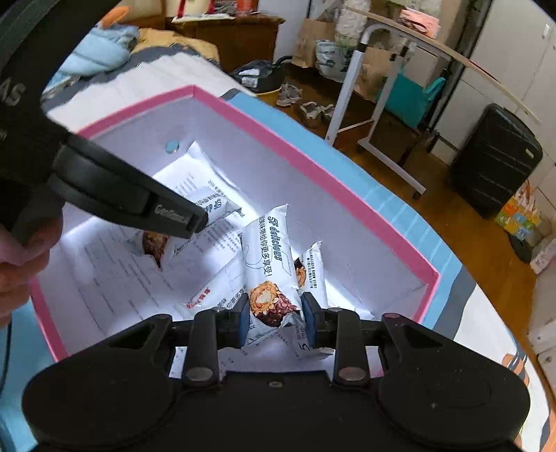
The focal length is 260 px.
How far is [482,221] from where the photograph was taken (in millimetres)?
1022

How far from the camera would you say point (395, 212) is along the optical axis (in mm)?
321

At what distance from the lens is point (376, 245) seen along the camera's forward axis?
0.184 metres

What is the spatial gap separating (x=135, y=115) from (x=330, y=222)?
20.5 centimetres

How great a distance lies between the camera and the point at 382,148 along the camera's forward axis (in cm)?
111.4

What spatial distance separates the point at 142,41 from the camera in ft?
1.929

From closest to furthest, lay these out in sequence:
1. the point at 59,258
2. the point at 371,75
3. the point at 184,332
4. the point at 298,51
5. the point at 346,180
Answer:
the point at 184,332 < the point at 59,258 < the point at 346,180 < the point at 371,75 < the point at 298,51

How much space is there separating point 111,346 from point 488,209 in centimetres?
148.9

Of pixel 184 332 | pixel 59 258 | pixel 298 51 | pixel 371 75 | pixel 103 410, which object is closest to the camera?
pixel 103 410

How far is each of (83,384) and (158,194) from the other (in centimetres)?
7.4

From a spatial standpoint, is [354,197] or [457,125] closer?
[354,197]

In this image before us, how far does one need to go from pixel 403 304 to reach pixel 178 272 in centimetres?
19.1

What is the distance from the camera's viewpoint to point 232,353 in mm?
197

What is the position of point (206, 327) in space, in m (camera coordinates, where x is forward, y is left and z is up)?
(0.083, 0.023, -0.029)

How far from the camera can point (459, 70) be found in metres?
0.765

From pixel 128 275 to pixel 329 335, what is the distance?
0.193m

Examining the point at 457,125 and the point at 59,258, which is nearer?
the point at 59,258

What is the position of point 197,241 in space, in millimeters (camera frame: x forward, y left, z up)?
(243, 75, 1)

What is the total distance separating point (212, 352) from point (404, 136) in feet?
4.912

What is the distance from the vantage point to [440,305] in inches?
9.97

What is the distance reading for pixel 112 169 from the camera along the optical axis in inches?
2.91

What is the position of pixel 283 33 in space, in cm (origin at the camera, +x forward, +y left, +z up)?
(117.7, -5.3, 126.2)

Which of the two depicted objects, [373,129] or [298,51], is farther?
[298,51]
